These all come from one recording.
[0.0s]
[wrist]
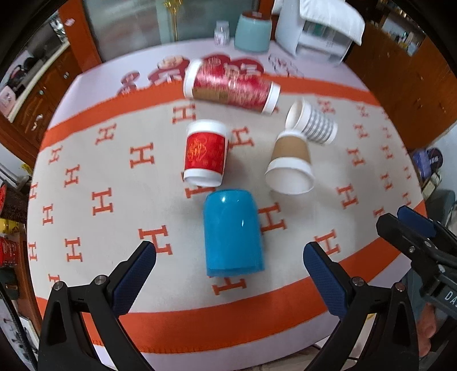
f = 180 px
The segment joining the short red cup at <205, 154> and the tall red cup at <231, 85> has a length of 15.3 centimetres.
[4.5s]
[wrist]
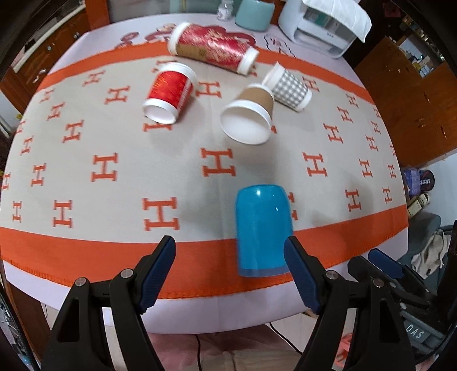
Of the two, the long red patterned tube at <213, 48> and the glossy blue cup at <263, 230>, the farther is the long red patterned tube.
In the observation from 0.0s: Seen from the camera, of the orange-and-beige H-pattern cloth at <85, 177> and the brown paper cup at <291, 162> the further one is the orange-and-beige H-pattern cloth.
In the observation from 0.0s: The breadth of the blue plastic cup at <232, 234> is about 7.1 centimetres.
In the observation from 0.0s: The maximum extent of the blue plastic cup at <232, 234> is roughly 10.5 centimetres.
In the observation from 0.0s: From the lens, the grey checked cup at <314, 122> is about 26.8 centimetres away.
